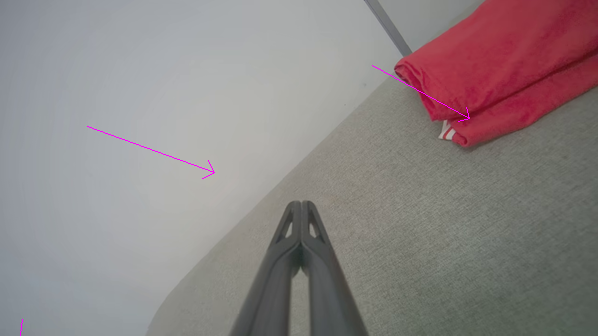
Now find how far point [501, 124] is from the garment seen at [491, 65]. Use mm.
51 millimetres.
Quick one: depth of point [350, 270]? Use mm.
201 millimetres.
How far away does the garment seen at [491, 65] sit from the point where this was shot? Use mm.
178 millimetres.
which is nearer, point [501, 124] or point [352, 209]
Point [501, 124].
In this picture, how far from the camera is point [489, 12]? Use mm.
207 millimetres.
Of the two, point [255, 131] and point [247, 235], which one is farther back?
Point [255, 131].
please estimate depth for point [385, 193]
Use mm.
222 millimetres.
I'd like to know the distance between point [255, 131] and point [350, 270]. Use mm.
398 millimetres.
